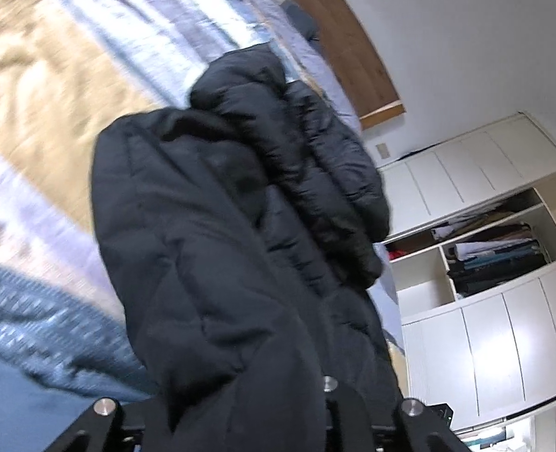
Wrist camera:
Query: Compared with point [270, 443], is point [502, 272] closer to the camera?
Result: nope
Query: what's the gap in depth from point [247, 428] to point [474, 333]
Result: Approximately 1.192m.
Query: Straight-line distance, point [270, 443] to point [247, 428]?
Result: ~0.008m
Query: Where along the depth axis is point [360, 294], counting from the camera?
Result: 0.378m.
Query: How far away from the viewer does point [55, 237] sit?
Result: Roughly 0.125m.
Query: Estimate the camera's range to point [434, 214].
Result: Approximately 1.864m.
